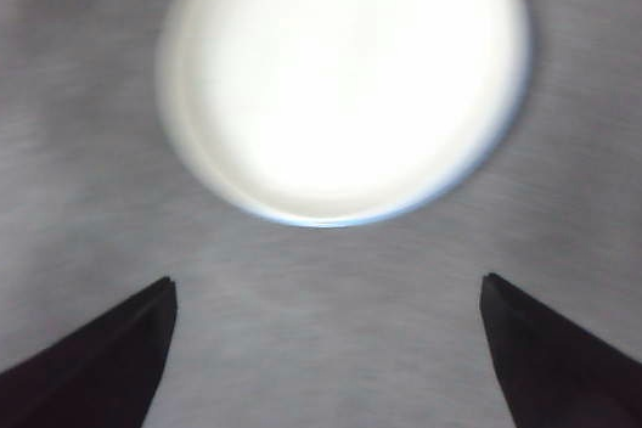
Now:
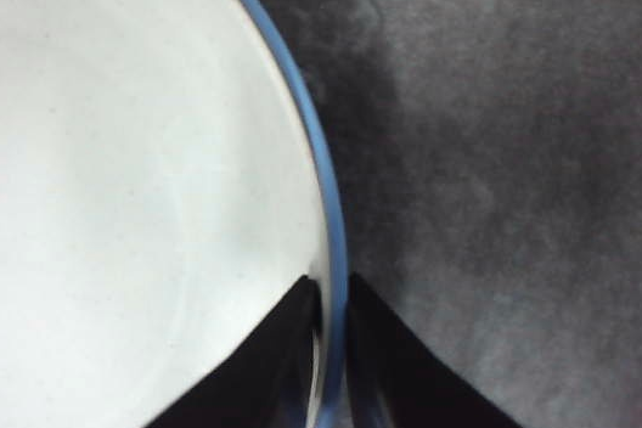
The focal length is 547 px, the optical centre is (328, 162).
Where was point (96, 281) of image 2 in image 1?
[365, 90]
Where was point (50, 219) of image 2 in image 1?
[347, 62]
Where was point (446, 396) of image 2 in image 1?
on the gripper
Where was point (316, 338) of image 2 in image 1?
on the gripper
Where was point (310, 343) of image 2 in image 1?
on the gripper
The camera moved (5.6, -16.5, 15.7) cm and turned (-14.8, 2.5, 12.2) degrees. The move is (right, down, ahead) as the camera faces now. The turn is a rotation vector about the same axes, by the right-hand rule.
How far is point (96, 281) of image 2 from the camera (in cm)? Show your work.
Match in image 1: (365, 90)
Lens distortion: small
Corrected for the turn = (365, 90) rotated by (14.8, -2.5, -12.2) degrees = (310, -65)
Shift in y = -65 − 281 = -346 px
Pixels from centre = -65 − 162 = -227 px
Depth = (focal length × move down − pixels from centre × move ahead) ÷ shift = (547 × (-16.5) − (-227) × 15.7) ÷ (-346) = (-9025.5 − (-3563.9)) ÷ (-346) = -5461.6 ÷ (-346) = 15.8 cm
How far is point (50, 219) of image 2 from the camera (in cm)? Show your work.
Match in image 1: (347, 62)
Lens distortion: small
Corrected for the turn = (347, 62) rotated by (14.8, -2.5, -12.2) degrees = (284, -93)
Shift in y = -93 − 219 = -312 px
Pixels from centre = -93 − 162 = -255 px
Depth = (focal length × move down − pixels from centre × move ahead) ÷ shift = (547 × (-16.5) − (-255) × 15.7) ÷ (-312) = (-9025.5 − (-4003.5)) ÷ (-312) = -5022 ÷ (-312) = 16.1 cm
